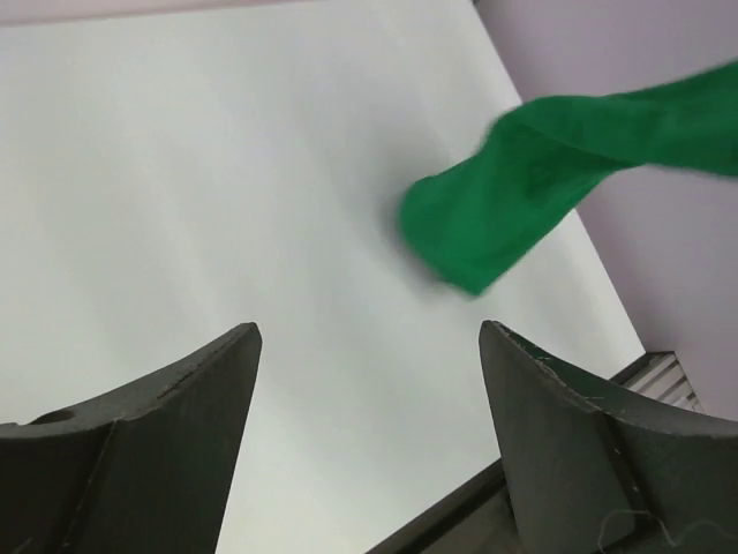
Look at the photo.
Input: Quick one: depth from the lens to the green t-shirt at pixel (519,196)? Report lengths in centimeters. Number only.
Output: 45.5
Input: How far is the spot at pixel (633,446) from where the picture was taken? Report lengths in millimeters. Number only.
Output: 64
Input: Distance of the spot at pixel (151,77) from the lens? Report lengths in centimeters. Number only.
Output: 53.8
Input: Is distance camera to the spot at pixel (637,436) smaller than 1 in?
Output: No.
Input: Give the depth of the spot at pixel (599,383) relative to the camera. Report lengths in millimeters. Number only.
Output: 94
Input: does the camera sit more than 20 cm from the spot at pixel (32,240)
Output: Yes.
